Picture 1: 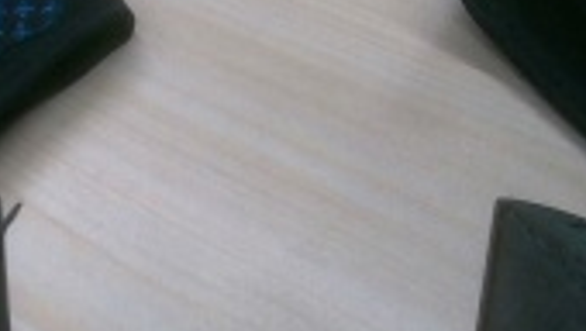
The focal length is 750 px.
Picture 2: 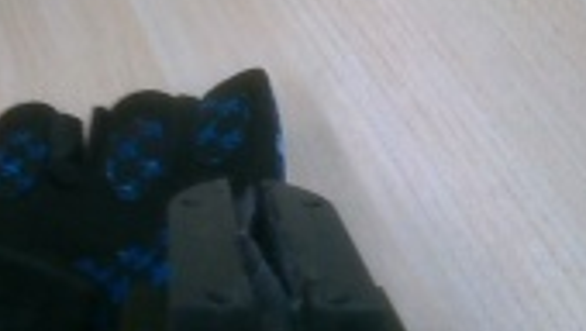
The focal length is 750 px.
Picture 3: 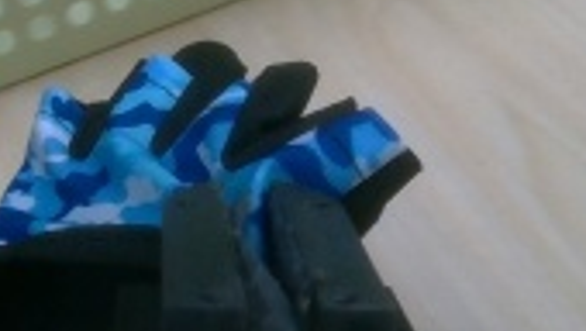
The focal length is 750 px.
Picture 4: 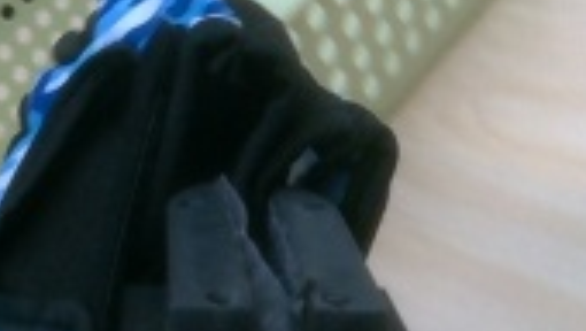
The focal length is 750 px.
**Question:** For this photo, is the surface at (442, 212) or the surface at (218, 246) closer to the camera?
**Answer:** the surface at (218, 246)

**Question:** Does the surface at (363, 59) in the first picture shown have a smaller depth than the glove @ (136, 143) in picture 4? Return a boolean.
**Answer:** false

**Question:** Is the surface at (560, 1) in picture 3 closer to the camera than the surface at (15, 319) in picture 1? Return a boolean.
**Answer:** false

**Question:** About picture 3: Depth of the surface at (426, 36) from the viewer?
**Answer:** about 294mm

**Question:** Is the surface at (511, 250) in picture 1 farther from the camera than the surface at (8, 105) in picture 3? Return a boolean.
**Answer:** false

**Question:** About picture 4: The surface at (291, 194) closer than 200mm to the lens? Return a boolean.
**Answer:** true

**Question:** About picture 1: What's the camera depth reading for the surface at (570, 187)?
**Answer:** about 158mm

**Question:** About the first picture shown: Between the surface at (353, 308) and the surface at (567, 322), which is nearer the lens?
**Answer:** the surface at (567, 322)

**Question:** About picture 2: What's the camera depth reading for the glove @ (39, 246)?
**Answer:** about 109mm

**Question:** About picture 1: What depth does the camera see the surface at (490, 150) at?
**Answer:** about 163mm

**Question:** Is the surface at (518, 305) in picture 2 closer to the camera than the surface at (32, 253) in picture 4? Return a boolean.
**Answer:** false

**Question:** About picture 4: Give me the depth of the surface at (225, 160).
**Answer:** about 103mm

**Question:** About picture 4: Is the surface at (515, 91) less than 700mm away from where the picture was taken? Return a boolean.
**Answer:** true

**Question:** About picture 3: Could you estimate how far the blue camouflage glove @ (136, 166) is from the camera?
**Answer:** about 118mm

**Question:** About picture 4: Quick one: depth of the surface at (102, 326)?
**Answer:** about 88mm

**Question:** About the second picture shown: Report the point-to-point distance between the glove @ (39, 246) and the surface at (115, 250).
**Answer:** about 12mm

